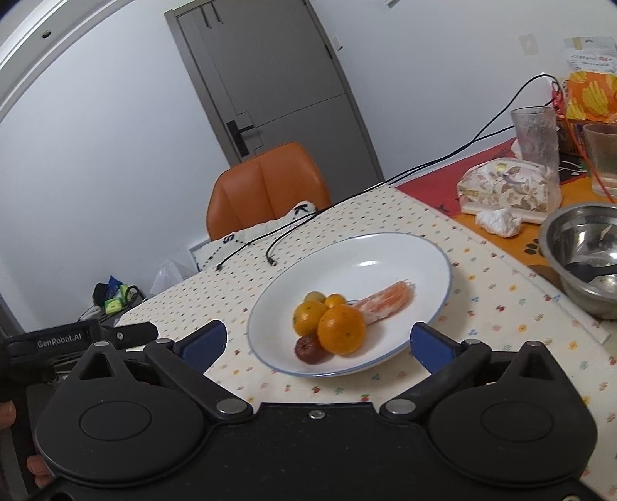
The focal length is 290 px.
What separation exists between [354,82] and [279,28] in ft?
1.973

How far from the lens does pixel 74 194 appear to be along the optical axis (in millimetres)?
1411

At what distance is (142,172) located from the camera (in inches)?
59.55

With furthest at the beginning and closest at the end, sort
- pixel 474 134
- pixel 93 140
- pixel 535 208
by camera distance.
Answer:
pixel 93 140 > pixel 474 134 > pixel 535 208

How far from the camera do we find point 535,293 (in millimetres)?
200

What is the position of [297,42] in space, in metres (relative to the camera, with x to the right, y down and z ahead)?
(-0.121, -1.308, 1.426)

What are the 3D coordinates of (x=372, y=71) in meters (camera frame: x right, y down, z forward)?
(0.279, -0.933, 1.241)

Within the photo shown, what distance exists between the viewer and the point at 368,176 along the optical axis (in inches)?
72.25

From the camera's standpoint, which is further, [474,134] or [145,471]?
[474,134]

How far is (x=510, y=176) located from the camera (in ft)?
0.942

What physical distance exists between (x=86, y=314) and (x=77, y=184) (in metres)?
0.924

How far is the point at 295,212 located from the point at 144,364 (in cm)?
82.1

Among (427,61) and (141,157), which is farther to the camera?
(141,157)

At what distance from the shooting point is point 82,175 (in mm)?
1391

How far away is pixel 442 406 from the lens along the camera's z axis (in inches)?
2.11

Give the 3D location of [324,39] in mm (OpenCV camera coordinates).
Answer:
(44, -1345, 1441)

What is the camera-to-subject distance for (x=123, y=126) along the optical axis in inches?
53.92

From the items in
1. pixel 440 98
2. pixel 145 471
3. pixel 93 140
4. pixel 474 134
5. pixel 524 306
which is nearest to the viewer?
pixel 145 471

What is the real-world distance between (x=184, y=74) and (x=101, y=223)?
110.9 cm

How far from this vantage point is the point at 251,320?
0.286 metres

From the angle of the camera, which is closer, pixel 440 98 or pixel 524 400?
pixel 524 400

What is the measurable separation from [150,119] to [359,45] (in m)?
1.281

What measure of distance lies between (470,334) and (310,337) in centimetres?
13.8
